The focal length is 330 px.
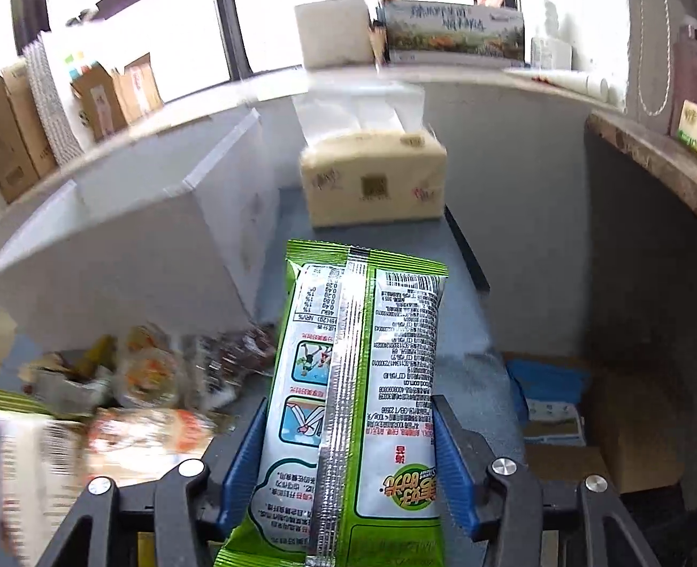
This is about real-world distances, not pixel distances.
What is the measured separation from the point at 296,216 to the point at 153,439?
0.275 metres

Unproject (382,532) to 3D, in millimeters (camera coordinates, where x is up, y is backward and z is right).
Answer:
(-76, -80, 11)

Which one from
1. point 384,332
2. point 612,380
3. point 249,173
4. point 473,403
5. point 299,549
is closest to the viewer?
point 299,549

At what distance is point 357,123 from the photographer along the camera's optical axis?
30.0cm

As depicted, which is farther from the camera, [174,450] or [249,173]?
[249,173]

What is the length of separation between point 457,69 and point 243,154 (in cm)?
43.9

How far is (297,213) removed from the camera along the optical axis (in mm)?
364

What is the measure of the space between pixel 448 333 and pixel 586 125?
1.337ft

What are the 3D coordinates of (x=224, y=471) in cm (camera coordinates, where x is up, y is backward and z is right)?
(-4.7, -7.0, -3.2)

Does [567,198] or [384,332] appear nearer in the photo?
[384,332]

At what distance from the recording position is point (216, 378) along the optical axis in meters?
0.193

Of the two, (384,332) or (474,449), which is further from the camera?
(384,332)

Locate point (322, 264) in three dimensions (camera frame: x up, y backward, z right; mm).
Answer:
(9, -149, -12)

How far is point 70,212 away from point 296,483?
1.500 ft

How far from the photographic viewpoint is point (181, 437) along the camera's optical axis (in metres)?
0.144

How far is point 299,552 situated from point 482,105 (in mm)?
461

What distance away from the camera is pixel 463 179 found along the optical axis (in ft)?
1.399

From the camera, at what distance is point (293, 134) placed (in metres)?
0.391

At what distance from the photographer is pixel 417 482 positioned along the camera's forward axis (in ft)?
0.293

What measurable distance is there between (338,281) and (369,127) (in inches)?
8.75

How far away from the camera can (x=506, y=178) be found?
0.419 m

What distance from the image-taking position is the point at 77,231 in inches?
6.49

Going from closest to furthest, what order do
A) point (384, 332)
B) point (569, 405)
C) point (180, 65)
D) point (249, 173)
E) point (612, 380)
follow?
point (384, 332) → point (249, 173) → point (612, 380) → point (569, 405) → point (180, 65)
